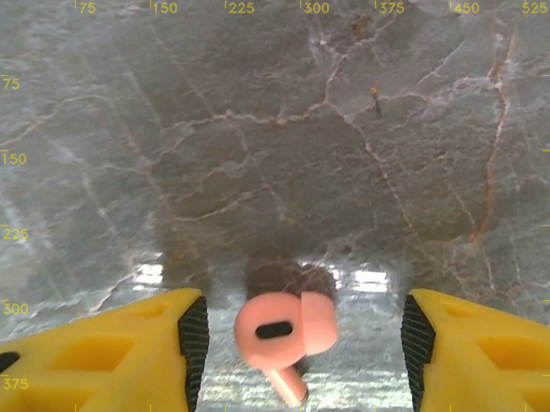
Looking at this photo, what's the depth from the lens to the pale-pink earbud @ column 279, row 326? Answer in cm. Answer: About 8.5cm.
